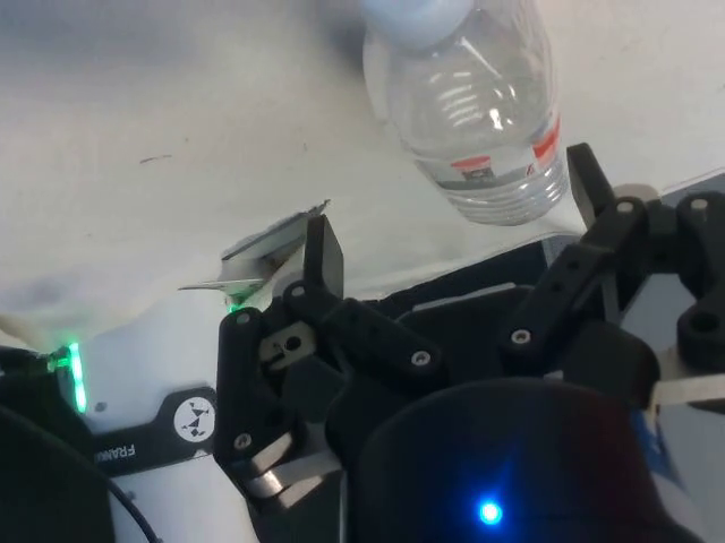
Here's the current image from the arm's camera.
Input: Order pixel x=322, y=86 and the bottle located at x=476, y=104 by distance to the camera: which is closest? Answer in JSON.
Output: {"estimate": "bottle located at x=476, y=104"}
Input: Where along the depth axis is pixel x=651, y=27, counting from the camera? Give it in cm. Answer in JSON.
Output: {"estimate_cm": 31.8}
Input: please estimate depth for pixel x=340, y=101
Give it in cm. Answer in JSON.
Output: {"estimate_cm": 32.0}
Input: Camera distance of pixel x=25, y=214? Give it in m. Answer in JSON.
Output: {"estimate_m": 0.378}
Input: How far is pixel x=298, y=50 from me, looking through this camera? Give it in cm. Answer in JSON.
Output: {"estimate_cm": 26.7}
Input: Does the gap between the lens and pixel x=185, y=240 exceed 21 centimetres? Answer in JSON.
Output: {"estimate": true}
